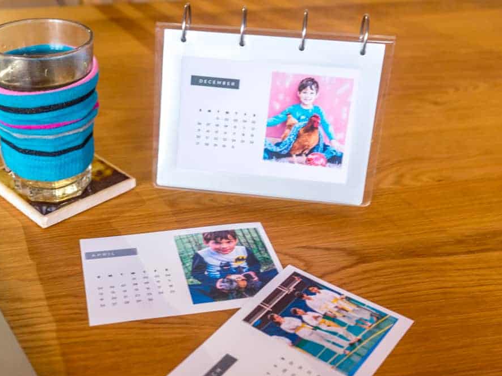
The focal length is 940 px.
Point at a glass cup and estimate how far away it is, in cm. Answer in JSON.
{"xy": [38, 72], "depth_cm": 71.3}
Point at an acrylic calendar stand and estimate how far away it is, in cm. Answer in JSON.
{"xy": [255, 105], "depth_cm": 74.8}
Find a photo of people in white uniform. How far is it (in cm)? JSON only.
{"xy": [320, 322], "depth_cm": 65.7}
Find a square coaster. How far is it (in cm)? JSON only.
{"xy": [71, 207], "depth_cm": 74.7}
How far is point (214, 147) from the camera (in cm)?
75.8
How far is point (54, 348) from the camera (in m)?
0.640
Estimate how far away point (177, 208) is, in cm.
76.1
